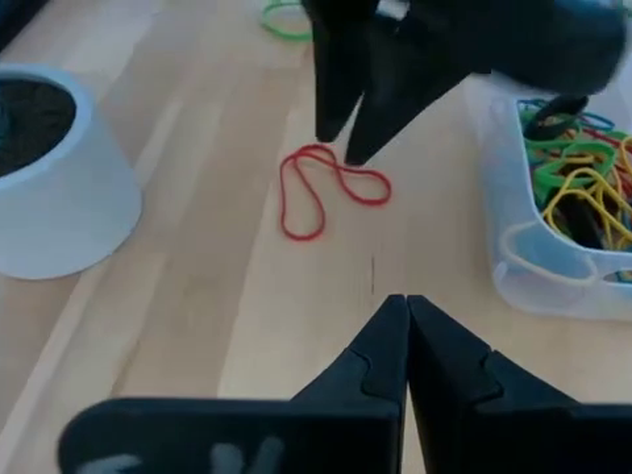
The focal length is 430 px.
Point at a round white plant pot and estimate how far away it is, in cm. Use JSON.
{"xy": [46, 217], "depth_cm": 21.1}
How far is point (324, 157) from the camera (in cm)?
30.8
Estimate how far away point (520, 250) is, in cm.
21.6
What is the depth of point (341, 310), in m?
0.243
